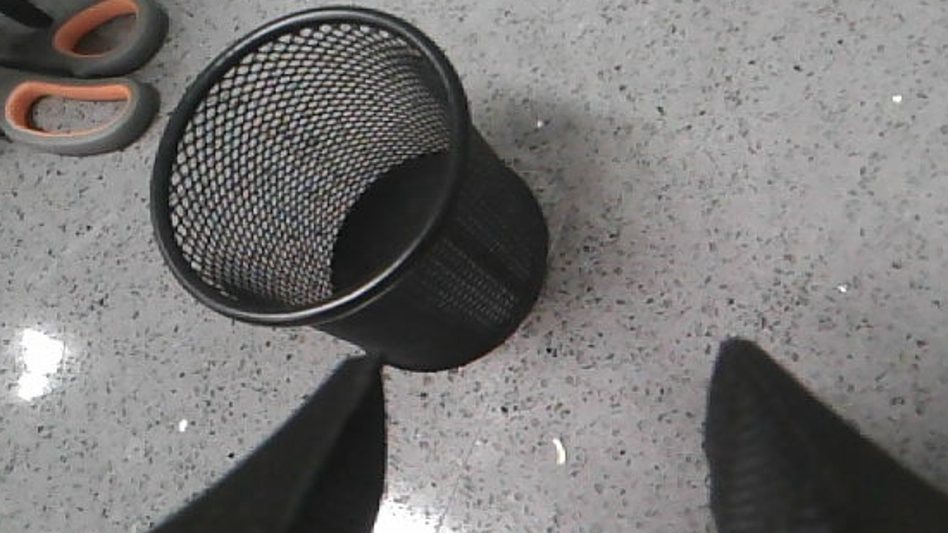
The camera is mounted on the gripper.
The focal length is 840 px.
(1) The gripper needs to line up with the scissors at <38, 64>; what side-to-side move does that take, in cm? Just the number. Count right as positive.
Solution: -22.4
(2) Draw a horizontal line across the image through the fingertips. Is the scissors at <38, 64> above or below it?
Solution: above
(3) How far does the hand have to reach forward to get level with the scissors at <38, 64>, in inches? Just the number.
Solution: 11.0
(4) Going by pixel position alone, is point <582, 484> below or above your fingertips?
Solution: below
